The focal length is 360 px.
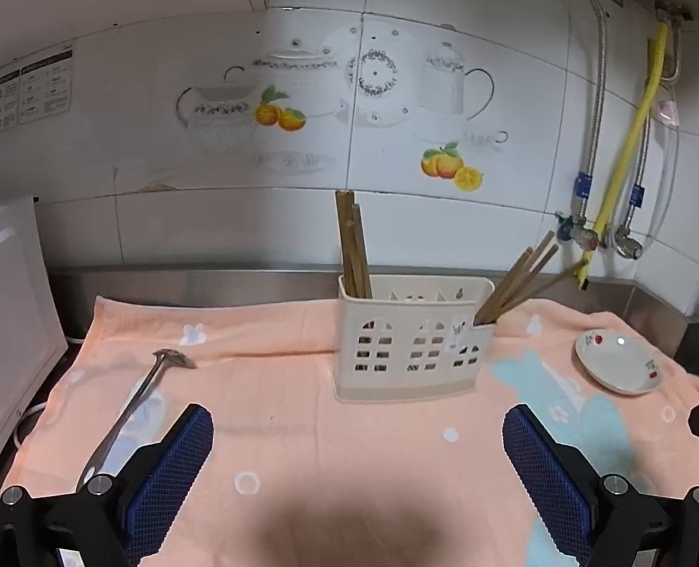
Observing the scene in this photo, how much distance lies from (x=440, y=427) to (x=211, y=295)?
349 millimetres

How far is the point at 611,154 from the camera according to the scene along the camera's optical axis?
1.614 feet

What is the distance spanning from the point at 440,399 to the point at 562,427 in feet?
0.578

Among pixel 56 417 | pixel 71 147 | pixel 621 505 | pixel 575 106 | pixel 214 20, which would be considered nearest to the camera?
pixel 621 505

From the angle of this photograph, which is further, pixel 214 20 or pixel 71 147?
pixel 71 147

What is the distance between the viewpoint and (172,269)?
18.27 inches

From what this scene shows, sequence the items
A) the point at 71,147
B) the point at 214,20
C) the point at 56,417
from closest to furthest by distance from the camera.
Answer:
1. the point at 56,417
2. the point at 214,20
3. the point at 71,147

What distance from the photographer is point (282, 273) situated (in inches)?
19.11

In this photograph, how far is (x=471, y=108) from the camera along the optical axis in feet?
1.468

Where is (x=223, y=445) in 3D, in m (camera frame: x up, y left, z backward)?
(-0.168, 0.133, -0.335)

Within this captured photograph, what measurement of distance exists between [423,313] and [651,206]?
61.1 centimetres

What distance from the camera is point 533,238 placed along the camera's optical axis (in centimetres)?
55.0

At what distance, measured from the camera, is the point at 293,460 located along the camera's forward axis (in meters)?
0.333

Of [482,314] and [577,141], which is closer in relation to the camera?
[482,314]

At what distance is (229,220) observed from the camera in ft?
1.544

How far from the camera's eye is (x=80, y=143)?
14.90 inches

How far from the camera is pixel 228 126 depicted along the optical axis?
1.366 feet

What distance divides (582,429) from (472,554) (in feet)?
0.833

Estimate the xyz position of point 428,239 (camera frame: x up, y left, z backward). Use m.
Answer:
(0.066, -0.117, -0.526)

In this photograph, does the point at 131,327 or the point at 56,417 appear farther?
the point at 131,327

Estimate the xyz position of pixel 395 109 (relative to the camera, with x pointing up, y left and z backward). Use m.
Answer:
(0.232, -0.059, -0.438)

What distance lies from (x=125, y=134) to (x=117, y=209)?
108mm

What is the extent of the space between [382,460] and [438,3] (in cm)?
58.0
